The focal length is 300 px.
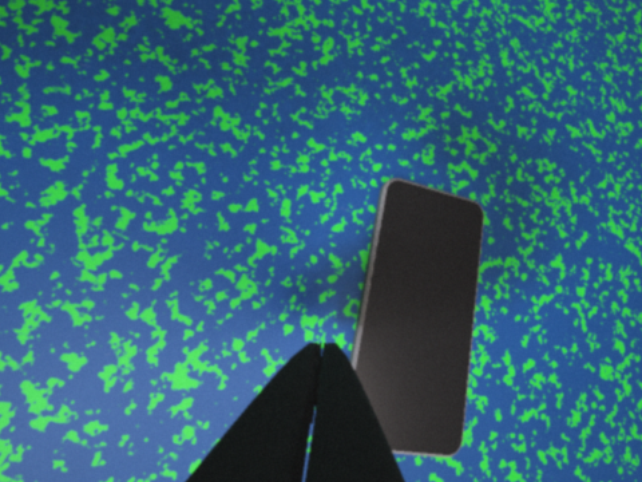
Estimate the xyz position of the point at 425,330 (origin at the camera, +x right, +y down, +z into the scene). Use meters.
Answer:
(0.063, 0.050, 0.175)

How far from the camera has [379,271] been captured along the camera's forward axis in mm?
173

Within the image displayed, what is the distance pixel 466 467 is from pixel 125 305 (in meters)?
0.206

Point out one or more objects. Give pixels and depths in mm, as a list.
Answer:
- phone (419, 316): 175 mm

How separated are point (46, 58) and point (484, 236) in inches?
10.65

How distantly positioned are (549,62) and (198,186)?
0.940 feet

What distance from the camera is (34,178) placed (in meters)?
0.157

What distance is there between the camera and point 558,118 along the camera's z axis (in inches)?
8.67

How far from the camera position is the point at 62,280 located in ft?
0.508

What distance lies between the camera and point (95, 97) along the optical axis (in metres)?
0.165

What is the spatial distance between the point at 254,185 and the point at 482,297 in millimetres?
159

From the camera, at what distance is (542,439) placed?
0.622ft

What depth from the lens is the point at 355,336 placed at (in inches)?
6.77

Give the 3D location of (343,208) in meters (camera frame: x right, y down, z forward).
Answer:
(0.015, -0.021, 0.182)

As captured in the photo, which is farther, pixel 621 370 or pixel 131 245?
pixel 621 370

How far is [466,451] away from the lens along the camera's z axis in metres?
0.180
